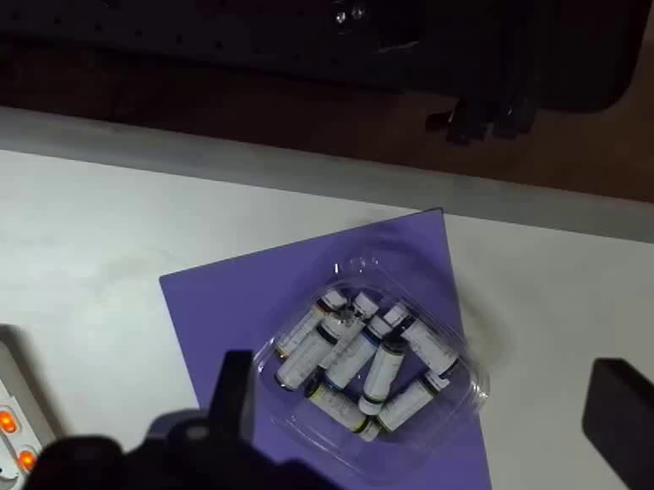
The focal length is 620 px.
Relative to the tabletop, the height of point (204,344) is 0.0 inches.
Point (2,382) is 1.5 inches above the tabletop.
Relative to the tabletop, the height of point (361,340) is 1.1 inches.
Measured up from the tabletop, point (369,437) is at 0.9 inches.
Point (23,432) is 1.4 inches above the tabletop.
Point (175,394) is 0.0 inches above the tabletop.
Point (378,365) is 1.4 inches above the tabletop.
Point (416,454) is 0.7 inches above the tabletop.
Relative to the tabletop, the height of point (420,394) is 1.1 inches.
